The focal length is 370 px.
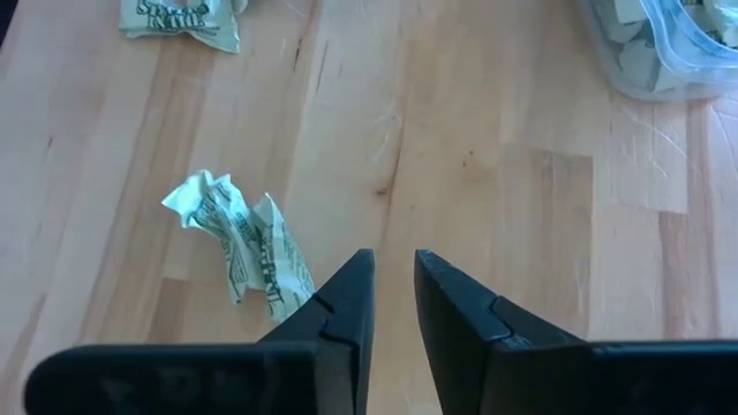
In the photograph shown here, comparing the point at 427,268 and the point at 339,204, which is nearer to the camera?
the point at 427,268

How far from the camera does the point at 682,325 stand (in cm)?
15.6

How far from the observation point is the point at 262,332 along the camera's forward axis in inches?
5.89

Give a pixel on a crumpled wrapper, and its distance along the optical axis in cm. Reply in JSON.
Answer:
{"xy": [236, 240], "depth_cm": 14.1}

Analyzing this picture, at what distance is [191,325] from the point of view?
0.490 ft

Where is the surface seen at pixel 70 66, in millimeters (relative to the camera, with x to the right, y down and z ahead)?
(-134, -64, 169)

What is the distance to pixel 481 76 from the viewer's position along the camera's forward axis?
0.17m

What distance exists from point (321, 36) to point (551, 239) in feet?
0.46

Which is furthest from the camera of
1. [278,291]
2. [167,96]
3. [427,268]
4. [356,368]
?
[167,96]

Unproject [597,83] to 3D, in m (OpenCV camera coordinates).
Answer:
(0.110, -0.058, 0.176)

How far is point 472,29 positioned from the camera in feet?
0.59

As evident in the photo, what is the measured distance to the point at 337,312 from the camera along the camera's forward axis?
0.224 feet

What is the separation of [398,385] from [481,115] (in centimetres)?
12.1

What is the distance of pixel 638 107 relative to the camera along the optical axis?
0.572 feet

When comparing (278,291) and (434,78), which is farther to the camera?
(434,78)

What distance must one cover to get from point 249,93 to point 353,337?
0.14 m

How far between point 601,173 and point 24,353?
0.822 feet

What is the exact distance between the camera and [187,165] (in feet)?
0.53
